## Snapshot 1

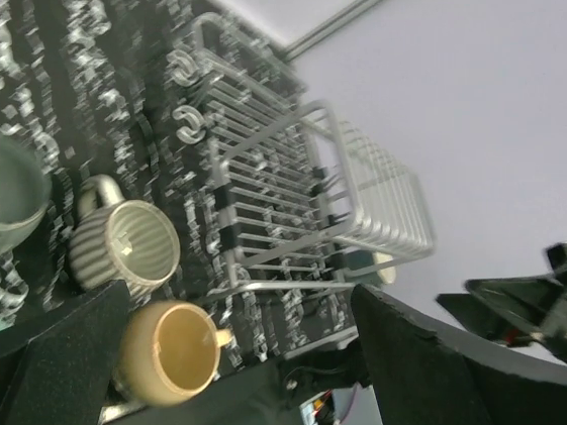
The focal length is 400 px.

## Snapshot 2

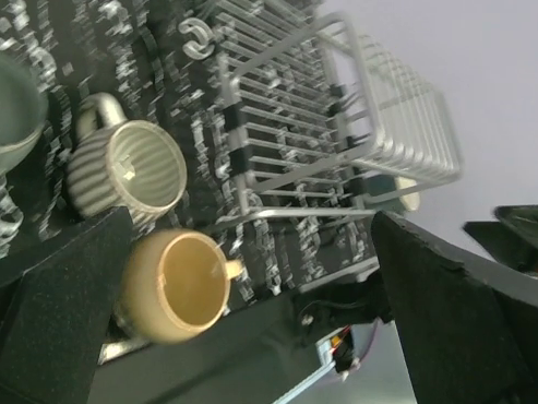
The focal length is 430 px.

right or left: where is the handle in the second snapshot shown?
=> left
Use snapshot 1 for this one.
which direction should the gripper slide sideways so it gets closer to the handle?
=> left
